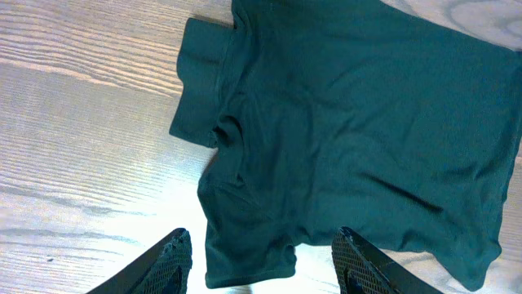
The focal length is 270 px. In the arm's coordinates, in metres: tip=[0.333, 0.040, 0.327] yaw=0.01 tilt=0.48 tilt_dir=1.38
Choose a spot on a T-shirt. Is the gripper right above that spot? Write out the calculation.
T-shirt: pixel (352, 103)
Going straight down, the gripper lands at: (239, 171)
Gap right in the image ≈ 0.188 m
Gap up in the image ≈ 0.115 m
Image right, in the arm's axes = (cos(yaw), sin(yaw)) = (cos(0.01), sin(0.01)) = (1.000, 0.010)
Image up, in the arm's axes = (-sin(yaw), cos(yaw)) = (-0.010, 1.000)
Move = gap right × image right + gap up × image up = 0.188 × (1.000, 0.010) + 0.115 × (-0.010, 1.000) = (0.187, 0.117) m
New position = tip + move = (0.333, 0.040) + (0.187, 0.117) = (0.520, 0.157) m
Length of the move = √(0.187² + 0.117²) = 0.221 m
Lined up (within 0.02 m)? 0.221 ≥ 0.02, so no
